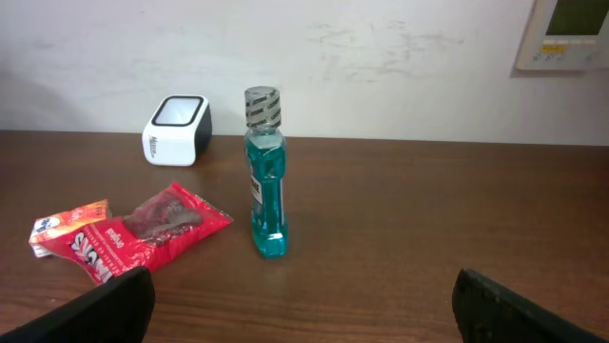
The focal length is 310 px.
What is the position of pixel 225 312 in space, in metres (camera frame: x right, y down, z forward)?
(-0.070, 0.129, 0.281)

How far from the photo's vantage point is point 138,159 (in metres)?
0.549

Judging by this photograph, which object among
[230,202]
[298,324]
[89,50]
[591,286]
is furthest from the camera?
[89,50]

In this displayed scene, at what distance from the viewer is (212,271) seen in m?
0.323

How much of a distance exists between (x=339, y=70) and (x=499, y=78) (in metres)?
0.286

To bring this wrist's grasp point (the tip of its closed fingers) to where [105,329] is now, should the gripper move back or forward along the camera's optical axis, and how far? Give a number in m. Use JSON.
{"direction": "back", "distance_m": 0.021}

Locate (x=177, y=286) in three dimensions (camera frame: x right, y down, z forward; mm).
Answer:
(-124, 115, 306)

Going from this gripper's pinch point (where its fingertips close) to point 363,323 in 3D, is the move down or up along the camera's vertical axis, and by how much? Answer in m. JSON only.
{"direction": "down", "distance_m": 0.100}

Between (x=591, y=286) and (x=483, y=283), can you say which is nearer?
(x=483, y=283)

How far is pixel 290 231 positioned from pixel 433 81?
39.2 cm

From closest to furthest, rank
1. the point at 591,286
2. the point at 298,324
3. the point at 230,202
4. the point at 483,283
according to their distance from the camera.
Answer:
the point at 483,283, the point at 298,324, the point at 591,286, the point at 230,202

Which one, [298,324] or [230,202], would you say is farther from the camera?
[230,202]

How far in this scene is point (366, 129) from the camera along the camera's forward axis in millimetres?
619

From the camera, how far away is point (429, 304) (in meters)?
0.287

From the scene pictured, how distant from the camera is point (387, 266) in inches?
12.93

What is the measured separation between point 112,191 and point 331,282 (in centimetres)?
35.8

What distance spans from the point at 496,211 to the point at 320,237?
0.807ft

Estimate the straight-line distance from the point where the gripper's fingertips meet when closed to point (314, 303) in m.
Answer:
0.214

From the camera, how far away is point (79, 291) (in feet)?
0.986

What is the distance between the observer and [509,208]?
0.418m

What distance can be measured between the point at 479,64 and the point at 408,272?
41.8cm

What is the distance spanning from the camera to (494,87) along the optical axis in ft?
1.828

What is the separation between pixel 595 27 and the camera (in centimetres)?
49.2

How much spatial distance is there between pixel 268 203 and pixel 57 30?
22.86 inches

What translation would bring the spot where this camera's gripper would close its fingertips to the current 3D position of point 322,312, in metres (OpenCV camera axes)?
(0.019, 0.094, 0.185)

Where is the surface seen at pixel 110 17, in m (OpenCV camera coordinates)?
(-0.345, -0.276, 0.552)

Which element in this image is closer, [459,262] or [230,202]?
[459,262]
